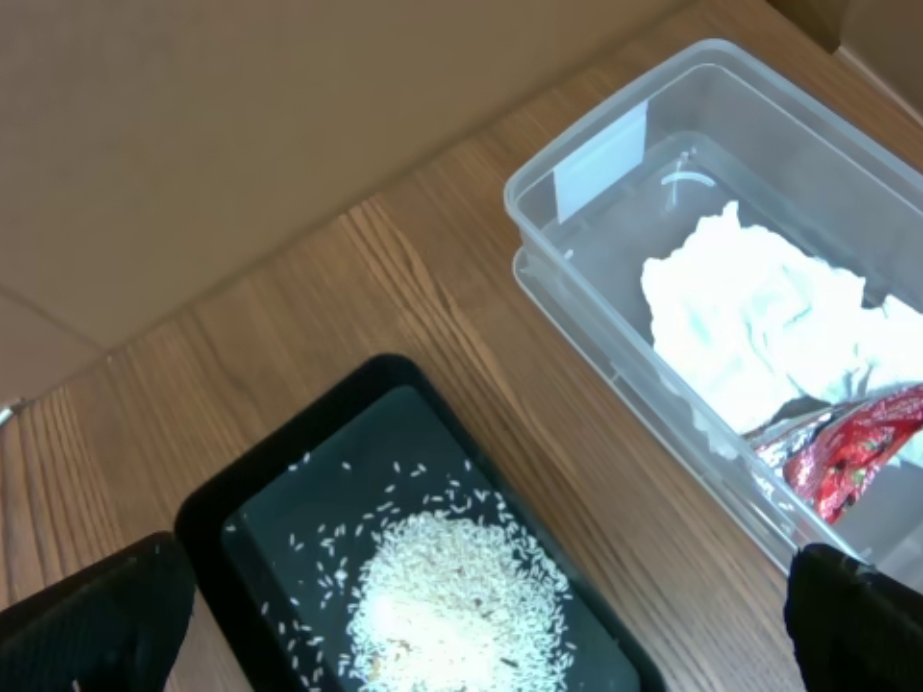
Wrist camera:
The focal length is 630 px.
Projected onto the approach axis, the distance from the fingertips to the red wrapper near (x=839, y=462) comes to two hundred twenty-nine millimetres.
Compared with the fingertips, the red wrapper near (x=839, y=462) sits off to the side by two hundred four millimetres to the right.
